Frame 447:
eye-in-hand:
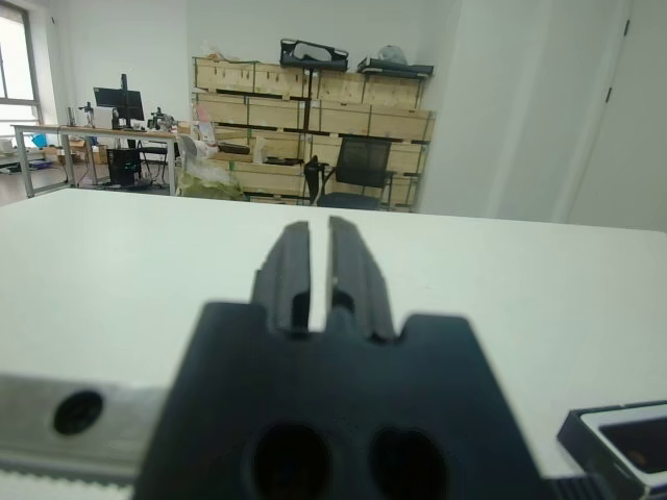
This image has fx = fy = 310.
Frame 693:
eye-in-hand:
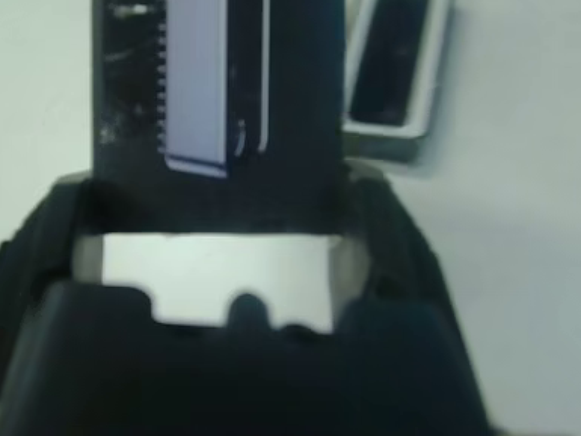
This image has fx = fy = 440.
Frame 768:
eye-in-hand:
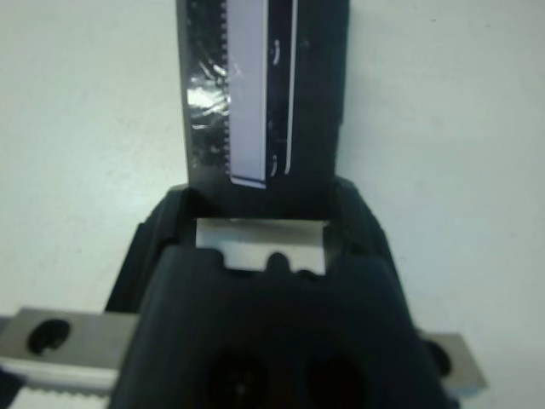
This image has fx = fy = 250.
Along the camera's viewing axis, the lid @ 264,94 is 0.1 m out.
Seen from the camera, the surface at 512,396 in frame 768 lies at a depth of 0.1 m.
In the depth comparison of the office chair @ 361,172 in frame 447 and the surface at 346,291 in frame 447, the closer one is the surface at 346,291 in frame 447.
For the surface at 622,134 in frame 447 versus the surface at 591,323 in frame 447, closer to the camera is the surface at 591,323 in frame 447.
